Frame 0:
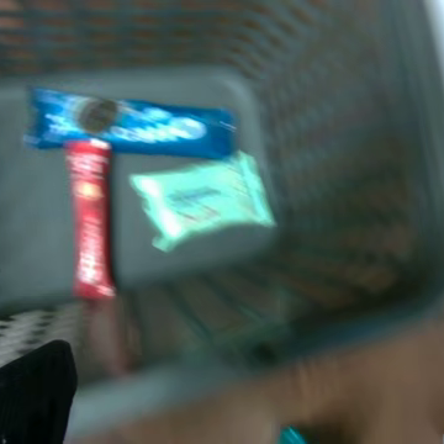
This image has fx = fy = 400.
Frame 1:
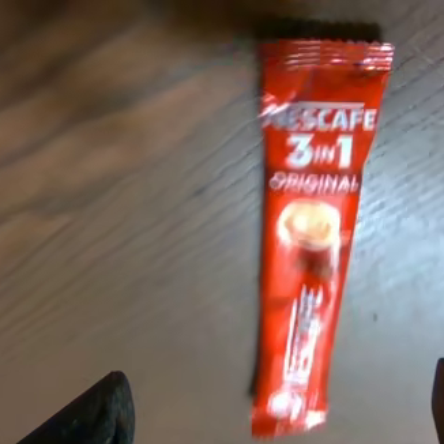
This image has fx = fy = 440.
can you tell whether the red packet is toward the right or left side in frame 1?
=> right
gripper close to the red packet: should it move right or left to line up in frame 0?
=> left
